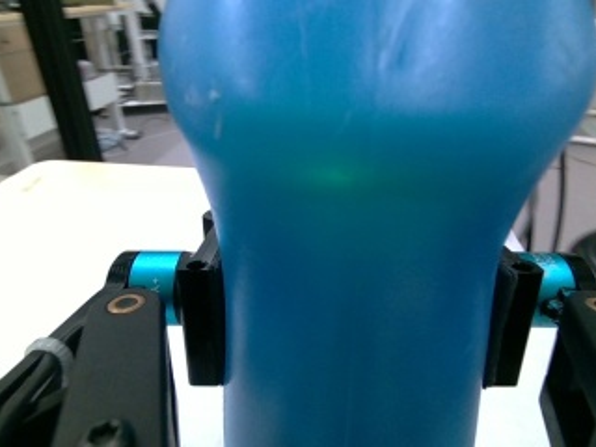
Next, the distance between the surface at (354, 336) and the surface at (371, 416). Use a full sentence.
The direct distance between the surface at (354, 336) and the surface at (371, 416) works out to 1.7 centimeters.

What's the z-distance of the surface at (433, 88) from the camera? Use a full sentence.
The distance between the lens and the surface at (433, 88) is 5.1 centimeters.

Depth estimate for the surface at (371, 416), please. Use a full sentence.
The camera sees the surface at (371, 416) at a depth of 7.2 centimeters.

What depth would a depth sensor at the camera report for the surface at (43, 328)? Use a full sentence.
The distance from the camera to the surface at (43, 328) comes out to 27.4 centimeters.

